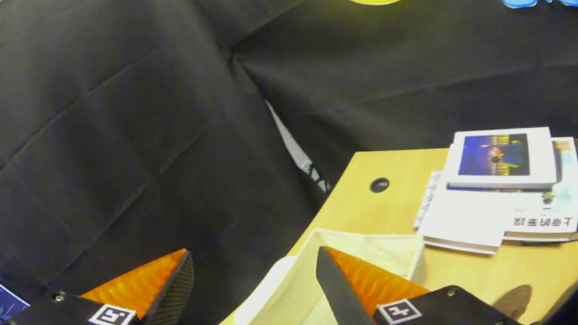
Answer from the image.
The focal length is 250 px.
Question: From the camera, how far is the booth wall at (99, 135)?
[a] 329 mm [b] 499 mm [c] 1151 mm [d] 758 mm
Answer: b

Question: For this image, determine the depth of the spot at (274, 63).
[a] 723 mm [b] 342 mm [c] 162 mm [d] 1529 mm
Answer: a

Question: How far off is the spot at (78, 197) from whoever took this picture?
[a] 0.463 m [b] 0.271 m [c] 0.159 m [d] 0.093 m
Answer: a

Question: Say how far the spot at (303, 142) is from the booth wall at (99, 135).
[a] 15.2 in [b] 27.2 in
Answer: b

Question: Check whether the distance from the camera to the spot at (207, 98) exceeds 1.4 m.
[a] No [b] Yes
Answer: a

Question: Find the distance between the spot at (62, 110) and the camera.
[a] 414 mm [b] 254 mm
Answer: a

